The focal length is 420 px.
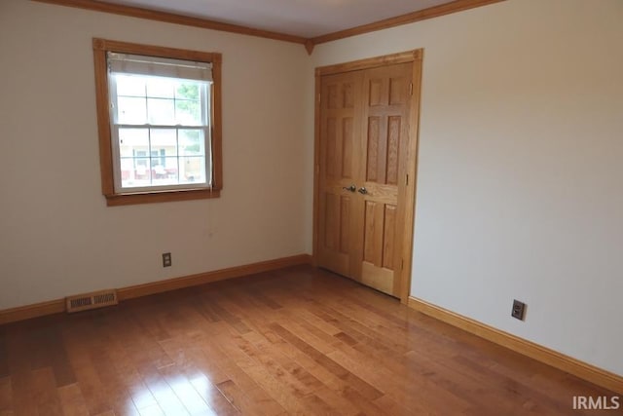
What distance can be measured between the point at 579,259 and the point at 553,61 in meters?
1.21

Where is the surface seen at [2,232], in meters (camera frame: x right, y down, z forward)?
(-2.24, 0.18, 3.05)

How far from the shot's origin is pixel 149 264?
12.2ft

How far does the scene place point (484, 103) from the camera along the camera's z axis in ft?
9.68

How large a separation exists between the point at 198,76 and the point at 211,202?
1144 mm

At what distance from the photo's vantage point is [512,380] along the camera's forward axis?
2.53m

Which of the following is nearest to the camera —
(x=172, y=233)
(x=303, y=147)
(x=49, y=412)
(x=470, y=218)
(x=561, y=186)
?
(x=49, y=412)

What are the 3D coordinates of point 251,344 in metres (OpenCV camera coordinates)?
(-0.41, 0.94, 2.91)

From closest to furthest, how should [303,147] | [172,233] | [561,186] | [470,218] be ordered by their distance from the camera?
[561,186] < [470,218] < [172,233] < [303,147]

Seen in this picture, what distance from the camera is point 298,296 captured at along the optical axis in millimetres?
3785

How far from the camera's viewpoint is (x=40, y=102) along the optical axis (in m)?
3.08

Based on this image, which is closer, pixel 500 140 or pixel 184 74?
pixel 500 140

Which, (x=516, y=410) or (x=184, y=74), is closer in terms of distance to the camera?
(x=516, y=410)

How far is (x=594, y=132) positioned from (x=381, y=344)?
1.86m

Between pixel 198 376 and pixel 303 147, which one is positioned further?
pixel 303 147

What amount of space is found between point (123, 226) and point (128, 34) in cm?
156

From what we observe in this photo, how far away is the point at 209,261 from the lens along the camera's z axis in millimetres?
4082

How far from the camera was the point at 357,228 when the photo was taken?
13.4 feet

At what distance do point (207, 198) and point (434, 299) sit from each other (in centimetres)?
222

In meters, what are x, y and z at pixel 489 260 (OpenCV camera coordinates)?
(1.27, 0.38, 3.01)

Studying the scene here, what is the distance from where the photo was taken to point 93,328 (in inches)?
122

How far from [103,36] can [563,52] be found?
3.23 metres

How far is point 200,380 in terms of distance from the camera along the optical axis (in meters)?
2.47
